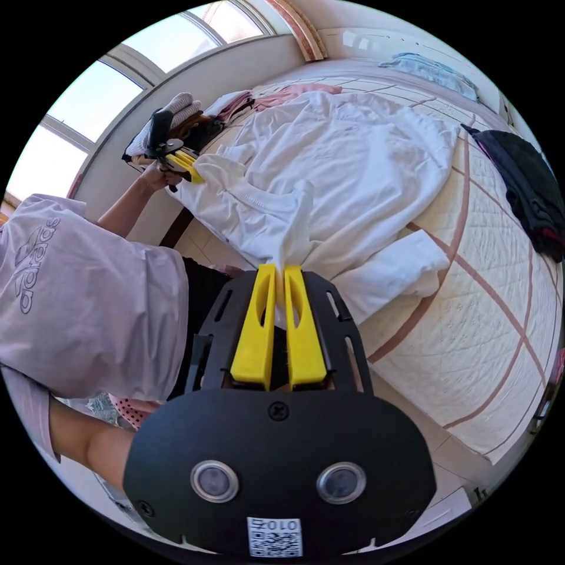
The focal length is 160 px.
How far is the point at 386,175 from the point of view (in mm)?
166

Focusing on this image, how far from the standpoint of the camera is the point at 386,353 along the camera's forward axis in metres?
0.146

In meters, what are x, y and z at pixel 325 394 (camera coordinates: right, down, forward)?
(0.015, 0.036, 0.049)

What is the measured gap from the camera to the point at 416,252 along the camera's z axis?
139 millimetres

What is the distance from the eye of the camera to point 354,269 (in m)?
0.168

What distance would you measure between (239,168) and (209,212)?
4.69 inches

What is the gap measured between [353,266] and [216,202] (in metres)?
0.284

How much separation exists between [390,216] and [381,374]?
0.585 feet

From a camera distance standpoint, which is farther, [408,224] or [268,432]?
[408,224]

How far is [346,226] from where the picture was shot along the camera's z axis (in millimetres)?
171

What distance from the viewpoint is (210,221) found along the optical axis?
11.33 inches

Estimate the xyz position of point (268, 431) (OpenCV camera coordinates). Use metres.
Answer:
(-0.004, 0.044, 0.040)

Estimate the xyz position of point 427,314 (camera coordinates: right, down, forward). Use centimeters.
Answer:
(14.9, 2.7, 12.9)

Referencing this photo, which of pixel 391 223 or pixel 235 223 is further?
pixel 235 223

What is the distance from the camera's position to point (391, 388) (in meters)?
0.141

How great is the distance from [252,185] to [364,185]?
0.634ft

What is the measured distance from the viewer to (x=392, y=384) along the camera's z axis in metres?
0.139

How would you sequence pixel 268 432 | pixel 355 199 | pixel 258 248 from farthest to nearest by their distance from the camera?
pixel 258 248 > pixel 355 199 > pixel 268 432

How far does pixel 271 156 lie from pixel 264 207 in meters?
0.135

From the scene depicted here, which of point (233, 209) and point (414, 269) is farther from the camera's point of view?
point (233, 209)

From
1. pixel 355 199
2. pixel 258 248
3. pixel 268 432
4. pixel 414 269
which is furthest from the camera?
pixel 258 248

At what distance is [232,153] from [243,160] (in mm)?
71

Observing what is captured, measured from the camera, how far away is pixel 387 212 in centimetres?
16.0
